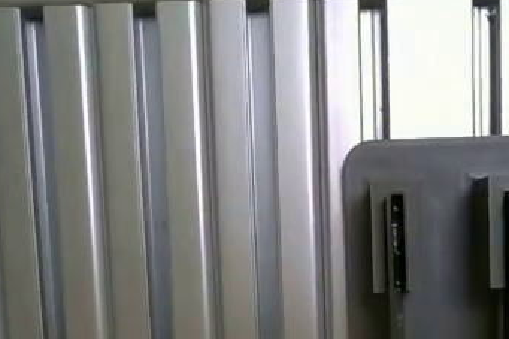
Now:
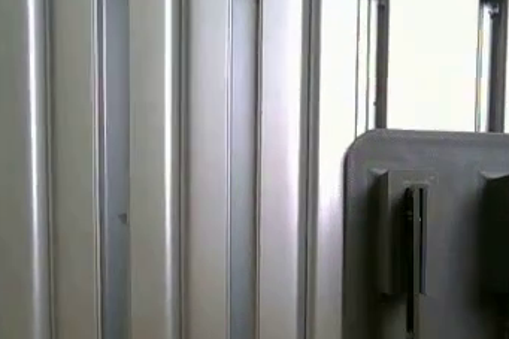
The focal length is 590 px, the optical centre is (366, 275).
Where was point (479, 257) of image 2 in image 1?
[472, 250]
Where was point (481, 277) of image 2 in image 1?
[474, 268]
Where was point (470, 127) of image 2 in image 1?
[464, 129]
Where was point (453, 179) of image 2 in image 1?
[440, 182]
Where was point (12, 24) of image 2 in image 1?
[67, 67]
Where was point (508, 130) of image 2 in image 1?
[500, 129]
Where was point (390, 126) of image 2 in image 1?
[389, 132]
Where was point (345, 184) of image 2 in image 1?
[344, 191]
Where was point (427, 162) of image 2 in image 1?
[421, 164]
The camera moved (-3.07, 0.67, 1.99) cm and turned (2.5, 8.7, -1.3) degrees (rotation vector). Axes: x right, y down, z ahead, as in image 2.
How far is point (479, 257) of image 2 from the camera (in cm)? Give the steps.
In image 1: (472, 250)
Lens distortion: small
With the camera's turn undone = (472, 250) rotated by (-2.5, -8.7, 1.3) degrees = (381, 277)
Disparity in x = 381 - 479 = -98 px
Pixels from centre = 381 - 366 = 15 px
Depth = (focal length · move right - pixels from centre · move ahead) / disparity = (590 · (-3.07) - 15 · 1.99) / (-98) = (-1811.3 - 29.85) / (-98) = -1841.15 / (-98) = 18.8 cm
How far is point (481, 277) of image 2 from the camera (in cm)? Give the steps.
In image 1: (474, 268)
Lens distortion: small
With the camera's turn undone = (474, 268) rotated by (-2.5, -8.7, 1.3) degrees = (383, 295)
Disparity in x = 383 - 481 = -98 px
Pixels from centre = 383 - 366 = 17 px
Depth = (focal length · move right - pixels from centre · move ahead) / disparity = (590 · (-3.07) - 17 · 1.99) / (-98) = (-1811.3 - 33.83) / (-98) = -1845.13 / (-98) = 18.8 cm
